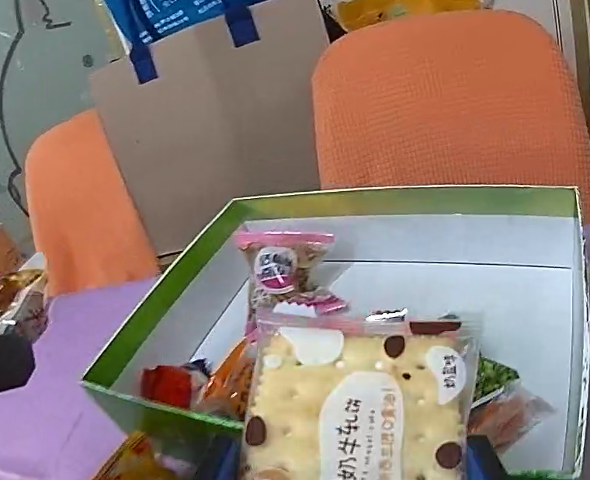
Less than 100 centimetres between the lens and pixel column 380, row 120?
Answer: yes
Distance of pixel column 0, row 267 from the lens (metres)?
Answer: 0.476 metres or so.
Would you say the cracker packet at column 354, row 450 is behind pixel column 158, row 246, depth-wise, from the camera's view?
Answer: no
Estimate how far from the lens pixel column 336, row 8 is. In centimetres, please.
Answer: It's 85.2 centimetres away.
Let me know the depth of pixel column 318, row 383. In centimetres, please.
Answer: Roughly 12.6 centimetres from the viewpoint.
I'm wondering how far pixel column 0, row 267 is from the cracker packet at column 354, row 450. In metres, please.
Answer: 0.513 metres or so.
